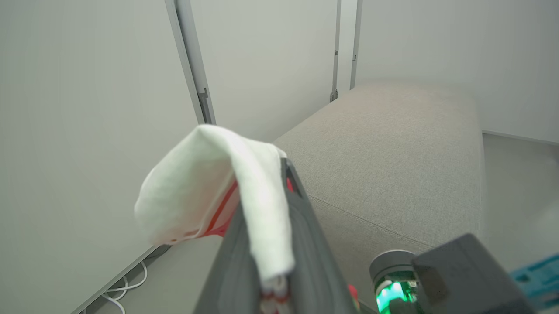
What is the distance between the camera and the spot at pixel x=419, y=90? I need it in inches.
37.9
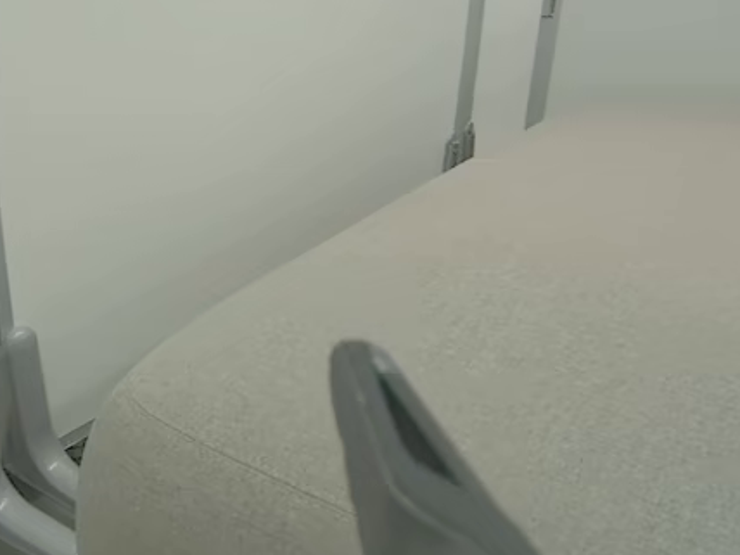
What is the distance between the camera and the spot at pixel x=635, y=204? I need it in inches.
33.2
